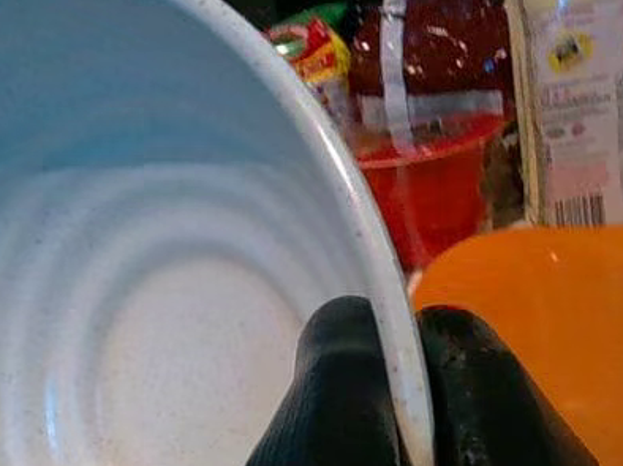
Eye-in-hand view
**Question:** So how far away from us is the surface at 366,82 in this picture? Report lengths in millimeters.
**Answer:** ~516 mm

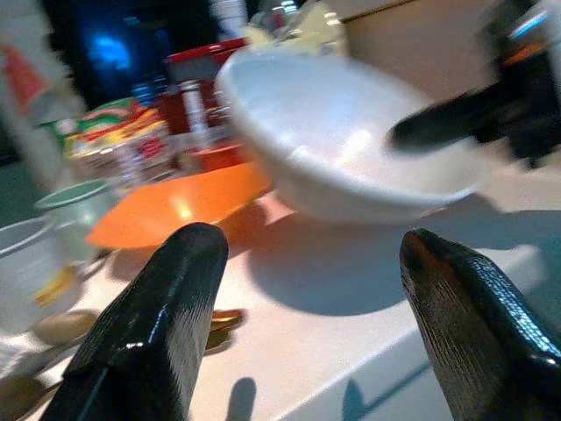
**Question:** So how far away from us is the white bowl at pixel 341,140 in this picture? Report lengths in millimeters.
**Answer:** ~300 mm

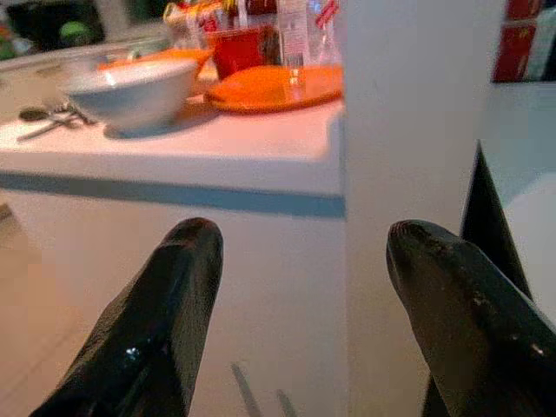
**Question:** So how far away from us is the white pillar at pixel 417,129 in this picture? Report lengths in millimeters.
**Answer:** ~240 mm

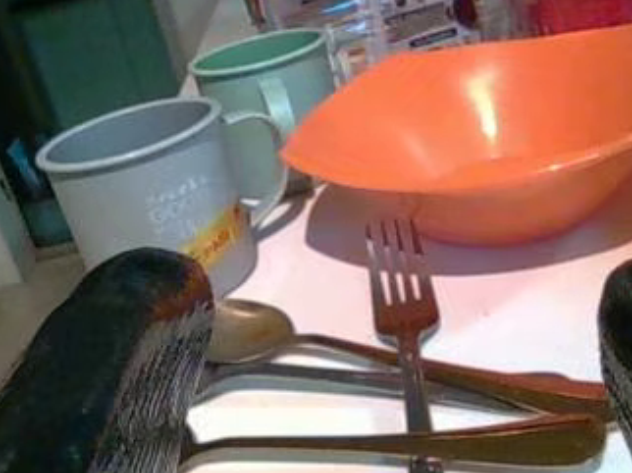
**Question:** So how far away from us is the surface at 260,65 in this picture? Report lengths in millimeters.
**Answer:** ~407 mm

